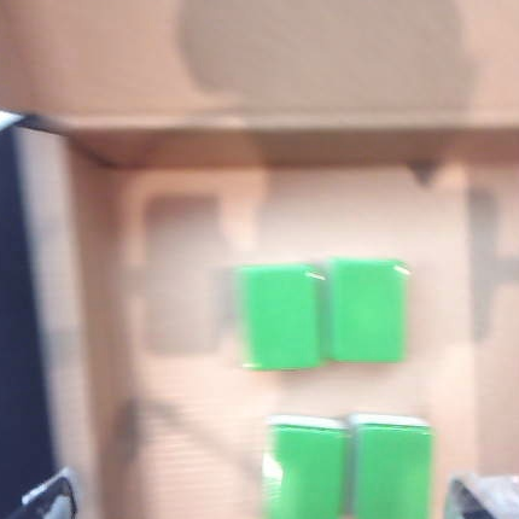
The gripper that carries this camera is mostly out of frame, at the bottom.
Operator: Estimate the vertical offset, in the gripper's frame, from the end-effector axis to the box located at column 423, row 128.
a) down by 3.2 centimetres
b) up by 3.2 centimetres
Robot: b
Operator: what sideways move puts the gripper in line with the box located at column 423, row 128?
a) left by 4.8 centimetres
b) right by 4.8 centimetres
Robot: b
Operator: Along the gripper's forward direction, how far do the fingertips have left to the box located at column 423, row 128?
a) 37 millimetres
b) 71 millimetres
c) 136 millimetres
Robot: c
